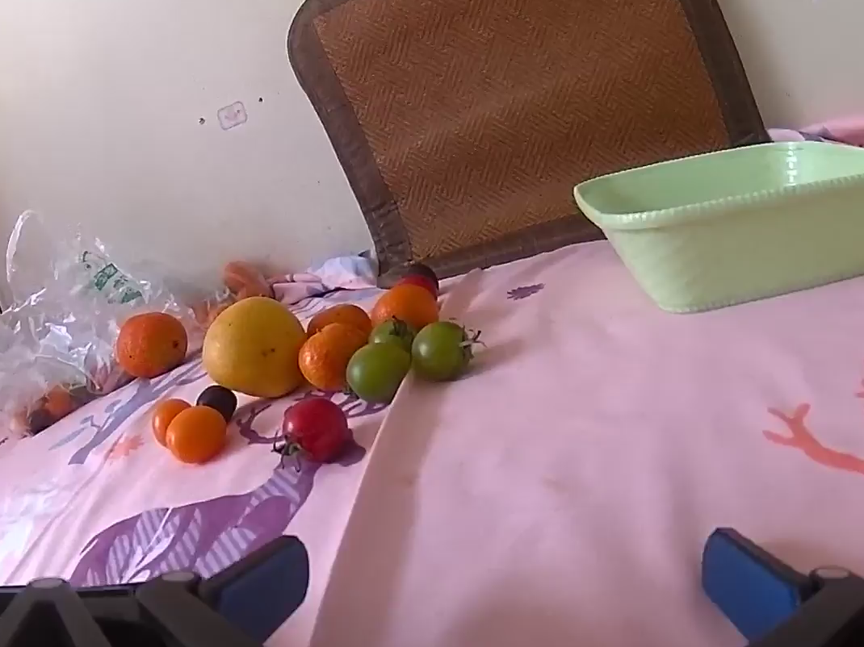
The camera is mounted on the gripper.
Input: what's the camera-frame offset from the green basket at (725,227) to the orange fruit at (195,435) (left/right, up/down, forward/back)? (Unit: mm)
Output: 254 mm left, 92 mm down, 46 mm forward.
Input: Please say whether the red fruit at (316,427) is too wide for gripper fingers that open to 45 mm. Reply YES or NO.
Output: NO.
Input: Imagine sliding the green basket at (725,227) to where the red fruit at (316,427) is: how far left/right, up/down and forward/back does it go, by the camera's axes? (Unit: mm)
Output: 172 mm left, 85 mm down, 5 mm forward.
